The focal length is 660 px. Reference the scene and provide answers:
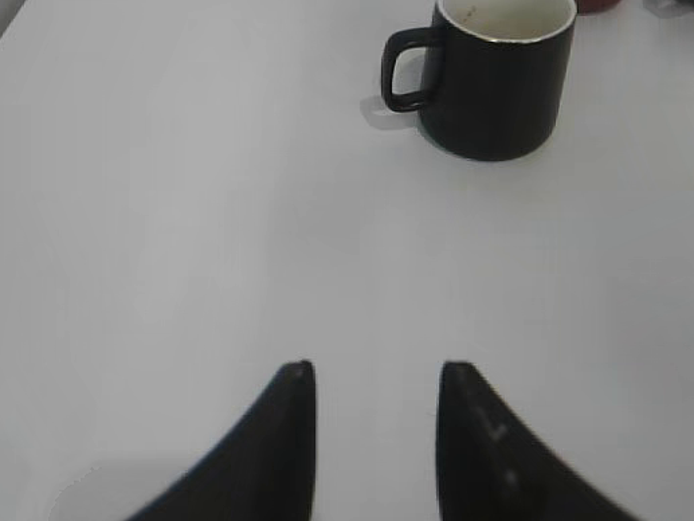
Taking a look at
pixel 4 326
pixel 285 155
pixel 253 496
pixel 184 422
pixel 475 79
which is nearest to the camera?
pixel 253 496

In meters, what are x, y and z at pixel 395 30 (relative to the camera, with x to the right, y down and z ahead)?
(0.038, -0.181, 0.512)

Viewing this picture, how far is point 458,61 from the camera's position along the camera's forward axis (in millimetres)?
371

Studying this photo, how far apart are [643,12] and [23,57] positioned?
478mm

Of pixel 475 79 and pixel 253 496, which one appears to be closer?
pixel 253 496

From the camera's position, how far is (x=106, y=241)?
370mm

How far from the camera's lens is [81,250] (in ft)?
1.199

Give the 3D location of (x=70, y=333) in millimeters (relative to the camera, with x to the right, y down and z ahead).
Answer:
(-136, 36, 331)

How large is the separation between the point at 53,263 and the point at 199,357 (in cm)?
10.4

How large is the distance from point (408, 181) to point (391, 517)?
197 millimetres

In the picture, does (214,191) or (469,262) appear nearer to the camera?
(469,262)

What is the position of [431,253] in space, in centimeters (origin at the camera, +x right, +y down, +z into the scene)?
(4.7, -0.4, 36.3)

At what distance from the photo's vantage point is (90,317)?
1.106 feet

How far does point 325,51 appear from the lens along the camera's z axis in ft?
1.615

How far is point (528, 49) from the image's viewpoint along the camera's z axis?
1.162ft

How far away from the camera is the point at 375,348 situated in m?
0.324

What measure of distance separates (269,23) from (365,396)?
33.4 cm

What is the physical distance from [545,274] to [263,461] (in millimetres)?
292

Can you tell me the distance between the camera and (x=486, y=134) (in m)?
0.393

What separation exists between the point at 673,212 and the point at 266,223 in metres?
0.235

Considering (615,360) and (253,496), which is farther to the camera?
(615,360)

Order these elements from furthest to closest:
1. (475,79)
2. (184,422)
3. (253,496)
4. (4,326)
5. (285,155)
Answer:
(285,155)
(475,79)
(4,326)
(184,422)
(253,496)

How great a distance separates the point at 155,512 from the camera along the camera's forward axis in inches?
2.92
